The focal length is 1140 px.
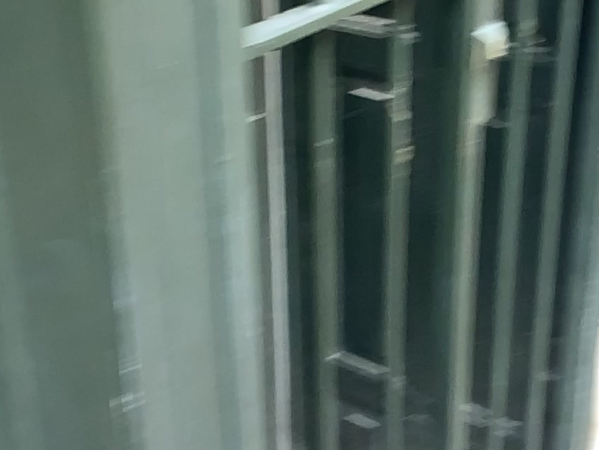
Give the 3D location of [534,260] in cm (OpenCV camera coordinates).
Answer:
(38, 6, 184)

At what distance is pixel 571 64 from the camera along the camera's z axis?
5.28 ft

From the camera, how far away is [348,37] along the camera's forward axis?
1.11 meters

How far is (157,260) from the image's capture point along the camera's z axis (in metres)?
0.91

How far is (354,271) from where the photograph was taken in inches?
48.9

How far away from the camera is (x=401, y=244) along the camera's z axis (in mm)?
1293

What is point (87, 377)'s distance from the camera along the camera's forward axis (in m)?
0.87

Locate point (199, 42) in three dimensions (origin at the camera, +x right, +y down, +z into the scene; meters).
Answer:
(-0.07, -0.14, 0.84)

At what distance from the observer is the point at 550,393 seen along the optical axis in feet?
6.36

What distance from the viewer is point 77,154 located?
777 mm

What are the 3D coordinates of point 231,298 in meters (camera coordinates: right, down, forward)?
(-0.06, 0.06, 0.94)

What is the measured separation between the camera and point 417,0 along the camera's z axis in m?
1.15
